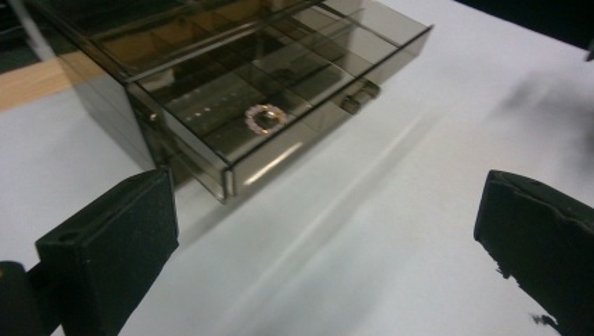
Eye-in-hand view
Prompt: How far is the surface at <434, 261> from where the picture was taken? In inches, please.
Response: 8.9in

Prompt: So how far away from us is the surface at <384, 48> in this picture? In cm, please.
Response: 28.3cm

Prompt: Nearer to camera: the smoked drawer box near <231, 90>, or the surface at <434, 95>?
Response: The smoked drawer box near <231, 90>

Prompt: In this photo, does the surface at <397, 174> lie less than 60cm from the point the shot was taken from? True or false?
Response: True

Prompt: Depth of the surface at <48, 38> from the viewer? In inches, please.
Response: 8.9in

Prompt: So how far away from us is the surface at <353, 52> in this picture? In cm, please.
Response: 31.1cm

